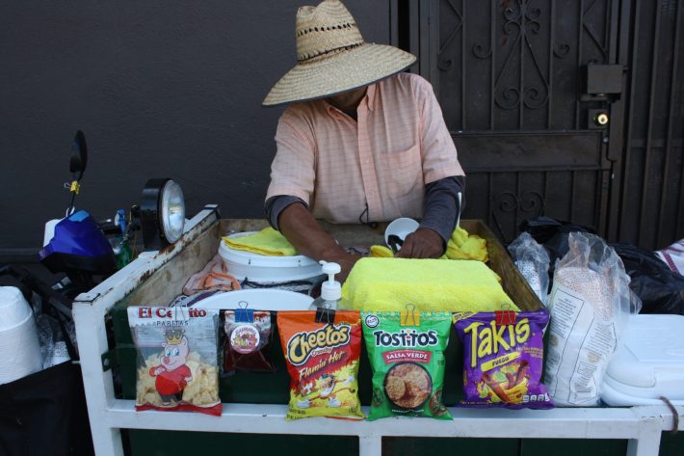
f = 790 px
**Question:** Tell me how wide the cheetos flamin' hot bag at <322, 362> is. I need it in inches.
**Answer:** 5.9 in

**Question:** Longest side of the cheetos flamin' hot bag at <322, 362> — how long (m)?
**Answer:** I'd say 0.221 m.

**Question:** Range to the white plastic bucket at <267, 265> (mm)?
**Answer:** I'd say 2199 mm.

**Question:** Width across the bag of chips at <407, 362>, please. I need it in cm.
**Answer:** I'd put it at 14.9 cm.

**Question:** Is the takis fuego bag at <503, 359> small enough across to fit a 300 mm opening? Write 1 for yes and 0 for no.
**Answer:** 1

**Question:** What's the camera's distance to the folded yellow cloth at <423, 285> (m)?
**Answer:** Around 1.756 m.

